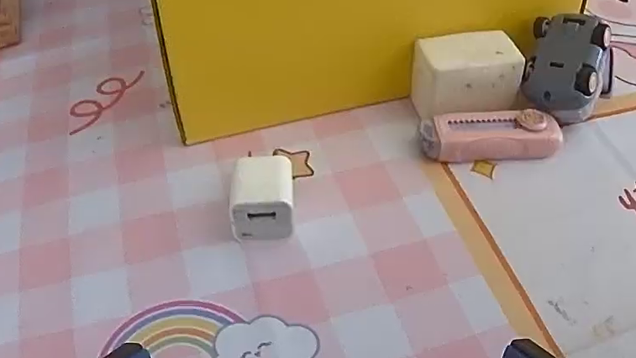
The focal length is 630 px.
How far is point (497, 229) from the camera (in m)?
0.282
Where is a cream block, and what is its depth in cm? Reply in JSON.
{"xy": [467, 73], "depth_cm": 30.6}
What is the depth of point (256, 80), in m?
0.307
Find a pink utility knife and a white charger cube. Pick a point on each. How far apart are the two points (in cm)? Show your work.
Pink utility knife: at (492, 136), depth ≈ 30.3 cm
White charger cube: at (261, 199), depth ≈ 26.2 cm
Gap across the image ≈ 11.4 cm
Depth gap = 30.3 - 26.2 = 4.1 cm
Total distance = √(gap across the image² + depth gap²) = √(11.4² + 4.1²) = 12.1 cm
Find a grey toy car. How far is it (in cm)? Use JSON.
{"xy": [568, 56], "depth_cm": 30.9}
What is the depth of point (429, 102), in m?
0.317
